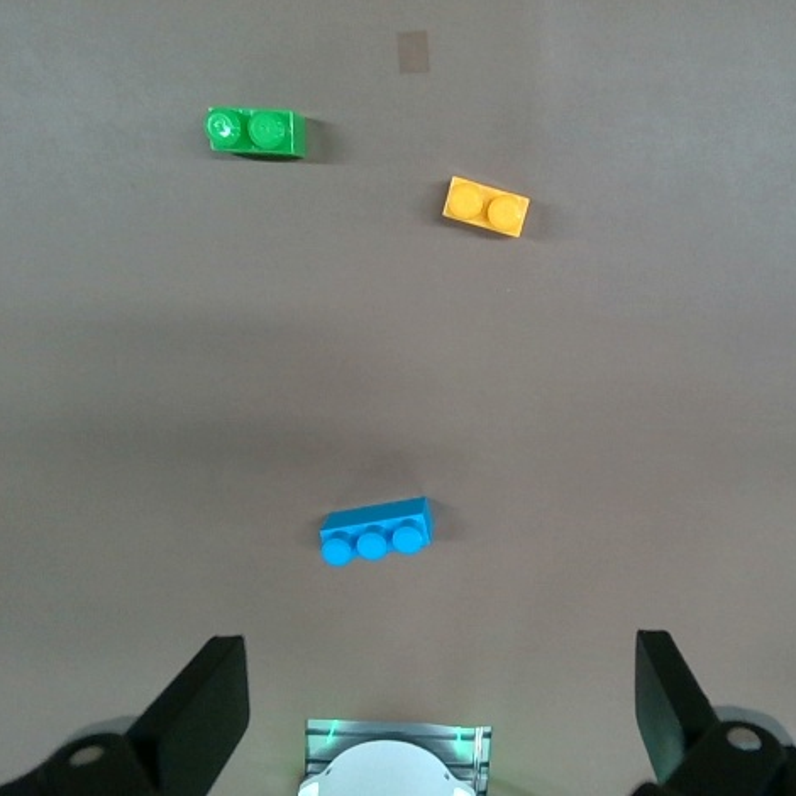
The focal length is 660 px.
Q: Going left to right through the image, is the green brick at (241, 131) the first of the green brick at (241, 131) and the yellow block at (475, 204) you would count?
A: Yes.
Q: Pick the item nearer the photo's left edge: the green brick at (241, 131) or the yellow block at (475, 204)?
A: The green brick.
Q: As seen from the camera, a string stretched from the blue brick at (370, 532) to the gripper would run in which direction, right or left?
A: Right.
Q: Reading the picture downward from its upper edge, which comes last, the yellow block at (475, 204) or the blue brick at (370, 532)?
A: The blue brick.
